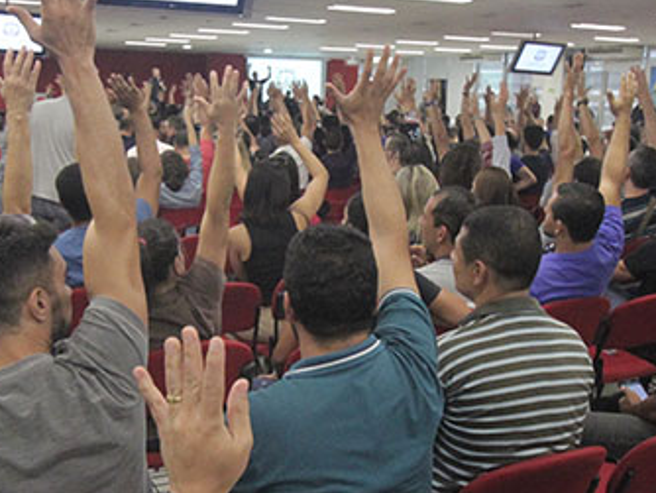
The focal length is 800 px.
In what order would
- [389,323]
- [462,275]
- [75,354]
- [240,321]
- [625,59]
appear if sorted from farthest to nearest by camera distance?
[625,59], [240,321], [462,275], [389,323], [75,354]

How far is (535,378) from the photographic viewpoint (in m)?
2.28

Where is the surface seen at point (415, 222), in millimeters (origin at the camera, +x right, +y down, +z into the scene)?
(514, -128, 4901)

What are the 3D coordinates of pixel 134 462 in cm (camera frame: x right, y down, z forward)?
(-45, 51, 179)

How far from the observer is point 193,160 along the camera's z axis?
7.31 m

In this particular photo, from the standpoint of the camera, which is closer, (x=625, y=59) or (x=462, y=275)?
(x=462, y=275)

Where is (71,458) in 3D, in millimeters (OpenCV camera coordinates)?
(-566, 468, 1681)

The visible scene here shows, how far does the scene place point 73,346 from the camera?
1.77 metres

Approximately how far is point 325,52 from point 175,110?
16.7m

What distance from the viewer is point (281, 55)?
95.2 ft

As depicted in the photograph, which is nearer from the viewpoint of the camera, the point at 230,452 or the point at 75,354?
the point at 230,452

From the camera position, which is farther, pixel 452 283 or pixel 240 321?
pixel 240 321

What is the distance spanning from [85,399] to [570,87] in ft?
15.7

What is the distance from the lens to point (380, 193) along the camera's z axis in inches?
101

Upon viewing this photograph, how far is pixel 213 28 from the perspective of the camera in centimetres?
1929

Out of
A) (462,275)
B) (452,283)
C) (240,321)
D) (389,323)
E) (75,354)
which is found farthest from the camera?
(240,321)

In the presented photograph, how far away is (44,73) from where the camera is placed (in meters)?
18.2

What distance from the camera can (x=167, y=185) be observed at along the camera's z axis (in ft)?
20.9

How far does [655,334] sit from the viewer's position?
4.15 meters

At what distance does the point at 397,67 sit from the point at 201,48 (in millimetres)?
24526

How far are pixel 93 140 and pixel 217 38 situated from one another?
832 inches

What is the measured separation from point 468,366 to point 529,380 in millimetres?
175

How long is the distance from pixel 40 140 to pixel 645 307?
160 inches
